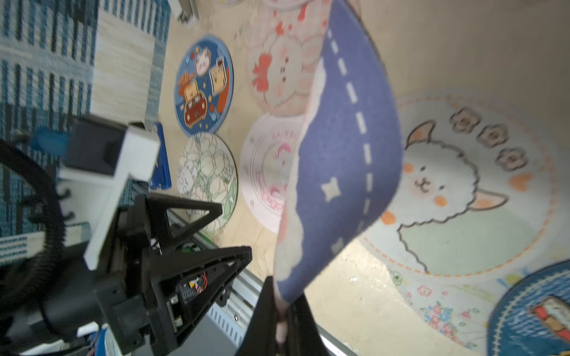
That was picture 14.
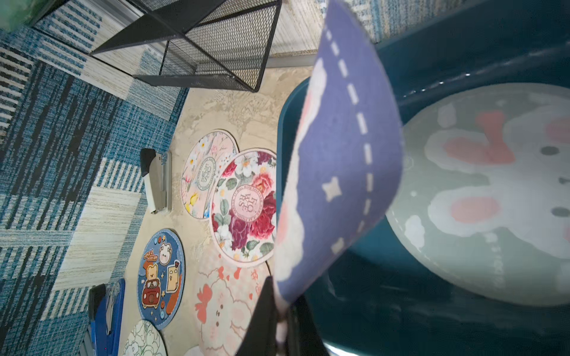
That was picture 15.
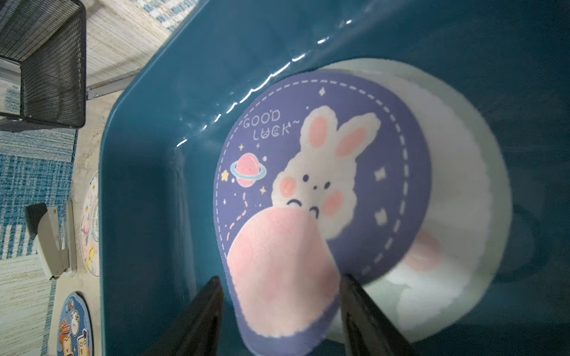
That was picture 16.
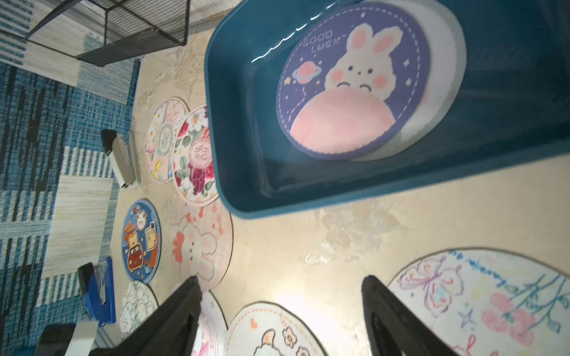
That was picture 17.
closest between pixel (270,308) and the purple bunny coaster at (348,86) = purple bunny coaster at (348,86)
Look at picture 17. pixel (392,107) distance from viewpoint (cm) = 21.0
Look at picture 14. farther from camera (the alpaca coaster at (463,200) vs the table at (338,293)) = table
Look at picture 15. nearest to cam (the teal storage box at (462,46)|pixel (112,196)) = teal storage box at (462,46)
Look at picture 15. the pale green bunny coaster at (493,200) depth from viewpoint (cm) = 17.2
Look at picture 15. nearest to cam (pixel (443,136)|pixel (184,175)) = pixel (443,136)
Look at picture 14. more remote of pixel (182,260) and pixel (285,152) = pixel (285,152)
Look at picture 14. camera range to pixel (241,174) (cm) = 34.5
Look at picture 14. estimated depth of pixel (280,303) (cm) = 7.2
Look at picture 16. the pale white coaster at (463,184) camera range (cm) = 10.7
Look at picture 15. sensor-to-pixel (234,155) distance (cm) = 37.4
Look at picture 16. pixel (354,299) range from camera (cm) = 7.9
